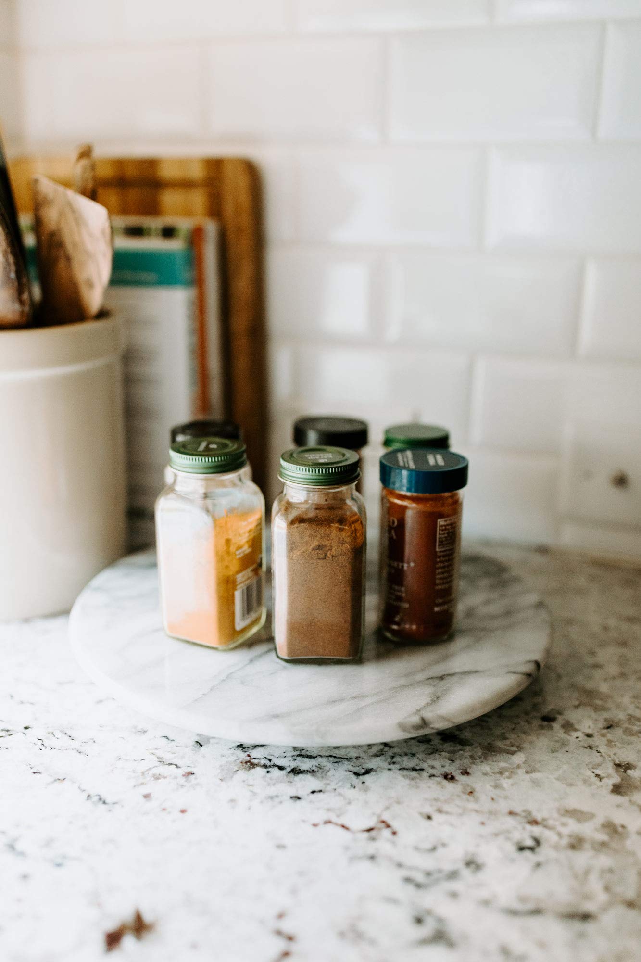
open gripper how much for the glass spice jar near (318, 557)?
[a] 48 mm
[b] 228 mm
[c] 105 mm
a
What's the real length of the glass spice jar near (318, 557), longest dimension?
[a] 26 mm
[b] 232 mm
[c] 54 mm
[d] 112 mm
d
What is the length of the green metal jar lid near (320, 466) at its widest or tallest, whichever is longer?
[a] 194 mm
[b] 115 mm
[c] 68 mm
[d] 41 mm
d
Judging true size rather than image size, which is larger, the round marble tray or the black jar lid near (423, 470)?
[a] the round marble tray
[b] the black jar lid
a
